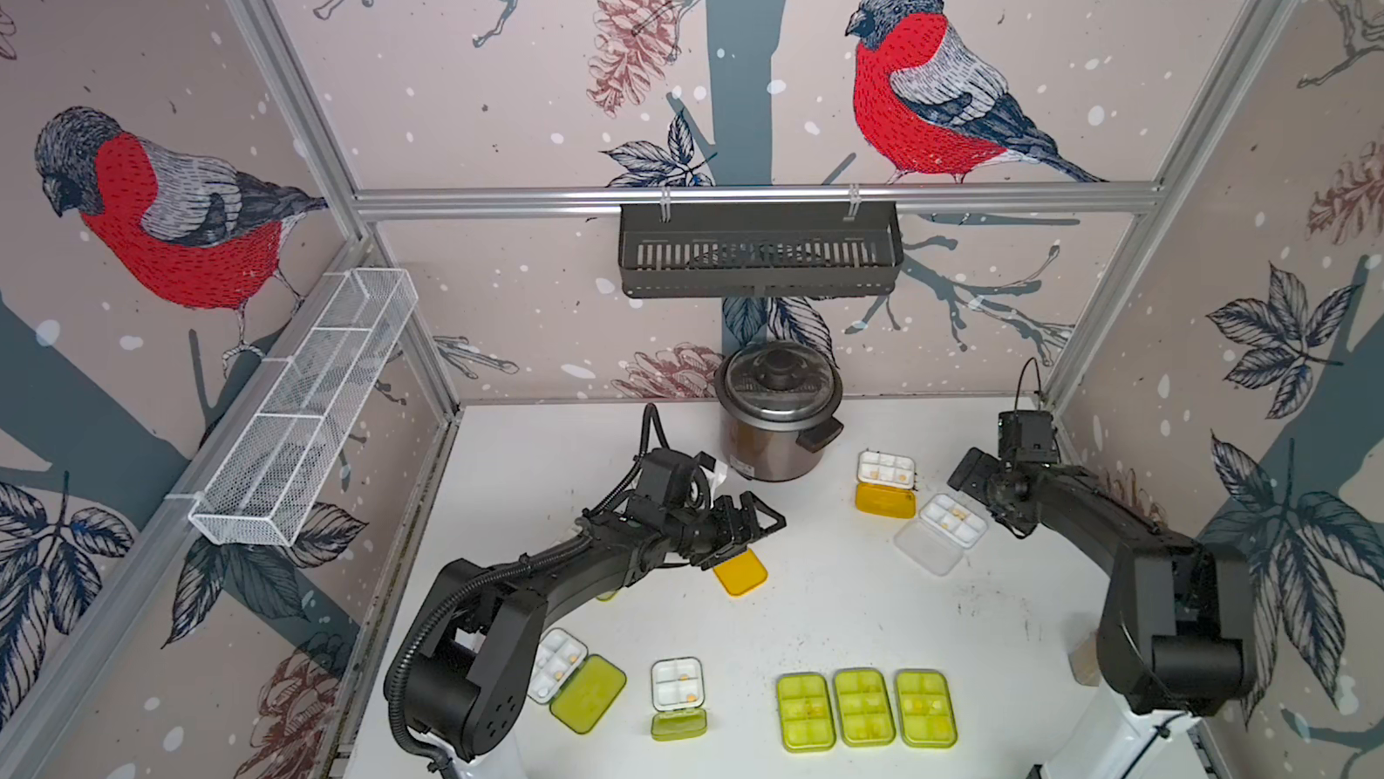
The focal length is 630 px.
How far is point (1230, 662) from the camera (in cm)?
50.0
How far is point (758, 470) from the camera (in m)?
1.060
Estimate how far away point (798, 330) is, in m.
1.177
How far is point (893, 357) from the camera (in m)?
1.209
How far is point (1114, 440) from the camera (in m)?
1.089
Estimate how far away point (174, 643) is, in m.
0.664
